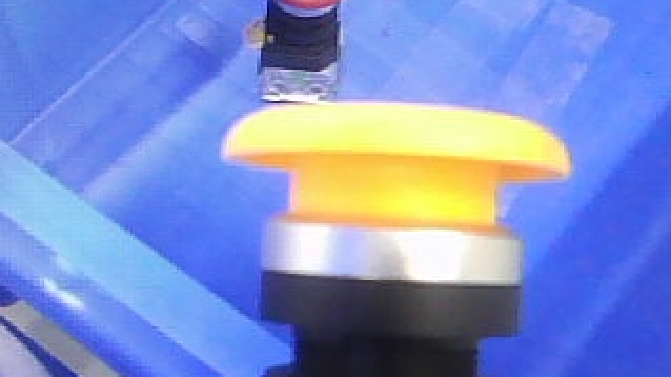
Please tell me the depth of the yellow-capped button near 369,163 as seen from the camera.
Answer: 4.0 inches
how long is the yellow-capped button near 369,163 actually, not in the image
Answer: 1.4 inches
How wide is the yellow-capped button near 369,163, so I know how far to open the claw?
Answer: 0.5 inches
